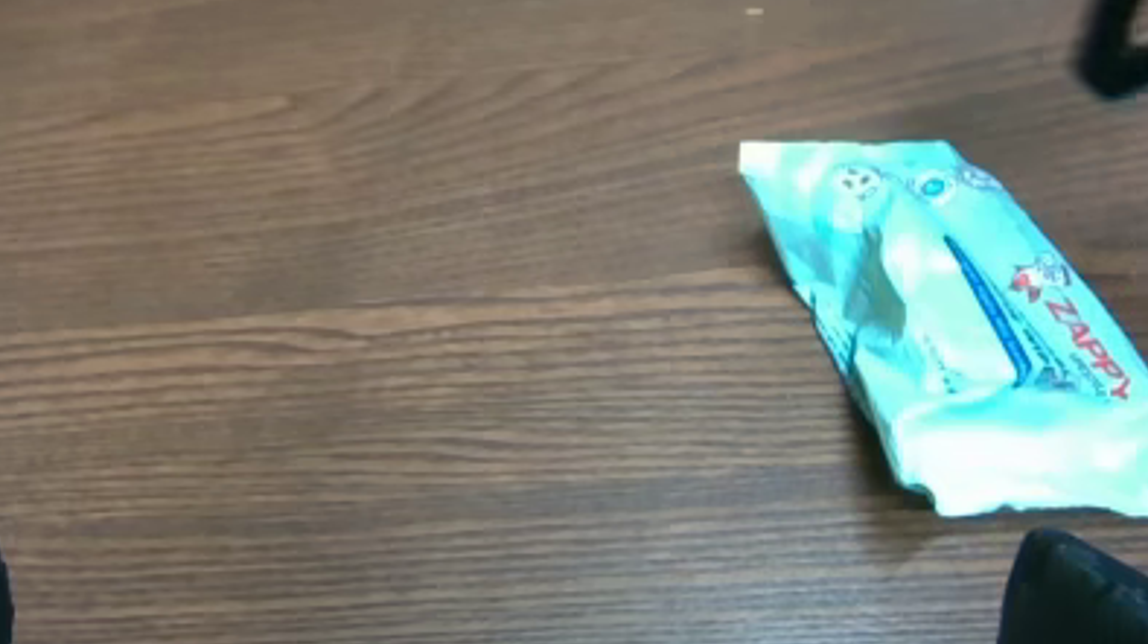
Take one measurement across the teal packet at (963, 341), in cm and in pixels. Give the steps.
Actual size ≈ 6.8 cm
Endpoints: (857, 402), (1078, 277)
Size in the image = √((1078 − 857)² + (402 − 277)²) = 254 px
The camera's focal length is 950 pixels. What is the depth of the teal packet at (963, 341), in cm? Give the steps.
Depth = focal length × actual size / size in the image = 950 × 6.8 / 254 = 25.4 cm
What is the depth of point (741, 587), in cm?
23.2
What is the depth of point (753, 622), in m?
0.225
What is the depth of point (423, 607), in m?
0.236
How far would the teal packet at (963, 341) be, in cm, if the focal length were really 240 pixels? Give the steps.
Depth = focal length × actual size / size in the image = 240 × 6.8 / 254 = 6.4 cm
